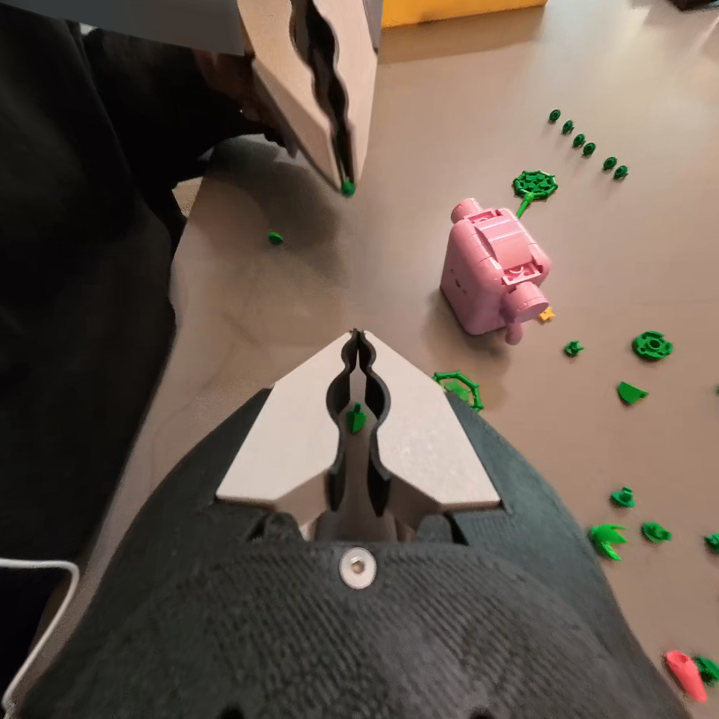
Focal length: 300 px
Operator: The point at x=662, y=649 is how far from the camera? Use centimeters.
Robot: 11.6 centimetres
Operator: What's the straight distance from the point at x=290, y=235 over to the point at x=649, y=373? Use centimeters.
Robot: 24.4 centimetres
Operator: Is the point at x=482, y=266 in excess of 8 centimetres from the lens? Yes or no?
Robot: yes
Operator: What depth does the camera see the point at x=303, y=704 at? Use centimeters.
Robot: 3.7 centimetres
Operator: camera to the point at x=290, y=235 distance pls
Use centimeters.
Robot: 23.6 centimetres
